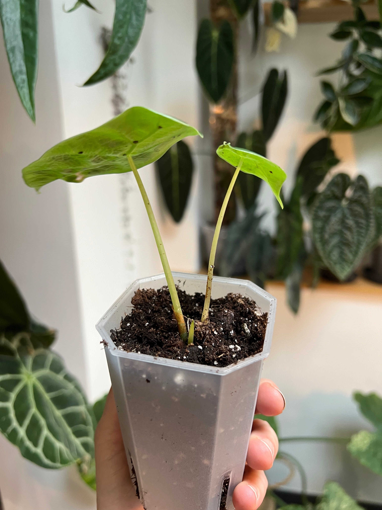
Query: What is the true 3D distance from the long slender stem near (161, 255) to the green leaf near (109, 147) (inches)? Number only.
Result: 2.1
Query: What is the true 3D distance from the surface at (171, 424) to the surface at (23, 65) (inches)? Number only.
Result: 6.5
Query: What is the true 3D distance from the surface at (132, 376) to the surface at (198, 343) (inches)? Number only.
Result: 1.2
Query: In this picture, how far from the camera is the long slender stem near (161, 255) (inches)? Number only.
Result: 7.7
Query: Which has the larger distance to the camera, the surface at (198, 343) or the green leaf near (109, 147)?
Result: surface at (198, 343)
